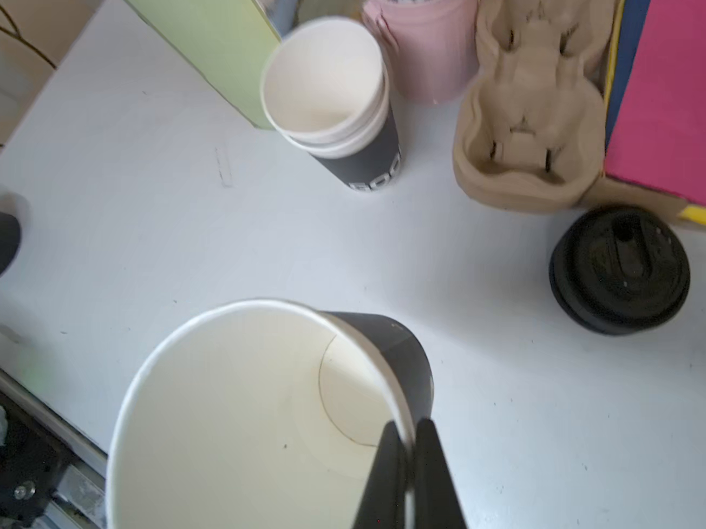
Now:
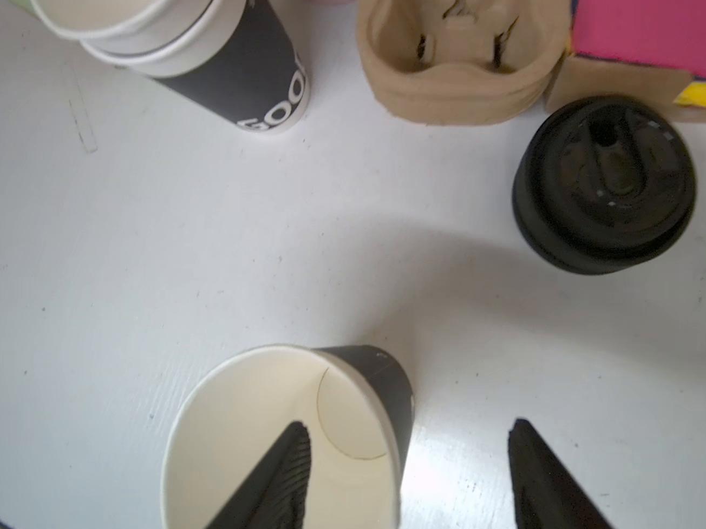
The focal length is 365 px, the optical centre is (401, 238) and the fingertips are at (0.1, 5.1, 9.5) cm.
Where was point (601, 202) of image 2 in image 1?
[618, 282]
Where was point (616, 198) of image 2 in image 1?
[629, 280]
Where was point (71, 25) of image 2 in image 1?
[286, 126]
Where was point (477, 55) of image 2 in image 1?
[534, 162]
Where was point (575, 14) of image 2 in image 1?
[607, 148]
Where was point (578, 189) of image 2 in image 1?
[601, 270]
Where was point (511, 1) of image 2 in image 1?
[561, 128]
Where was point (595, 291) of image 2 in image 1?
[609, 348]
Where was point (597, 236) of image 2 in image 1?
[613, 306]
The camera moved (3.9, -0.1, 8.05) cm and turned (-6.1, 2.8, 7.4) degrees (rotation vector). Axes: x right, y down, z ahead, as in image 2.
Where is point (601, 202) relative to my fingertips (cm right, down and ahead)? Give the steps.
Match in image 1: (618, 282)
Lens distortion: small, but non-square pixels can throw off triangulation
Depth: about 18.9 cm
Right of the camera: about 10.3 cm
Down from the camera: about -1.7 cm
From the fingertips = (right, down, depth) - fingertips = (10.3, -1.7, 18.9) - (0.1, 5.1, 9.5) = (10.2, -6.8, 9.4) cm
If I closed now, would that point be between the fingertips? no
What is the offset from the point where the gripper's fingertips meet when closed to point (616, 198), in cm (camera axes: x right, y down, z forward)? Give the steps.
Match in image 1: (629, 280)
Lens distortion: small, but non-square pixels can throw off triangulation
Depth: about 18.9 cm
Right of the camera: about 11.1 cm
Down from the camera: about -1.9 cm
From the fingertips = (right, down, depth) - fingertips = (11.1, -1.9, 18.9) - (0.1, 5.1, 9.5) = (11.0, -7.0, 9.4) cm
If I closed now, would that point be between the fingertips? no
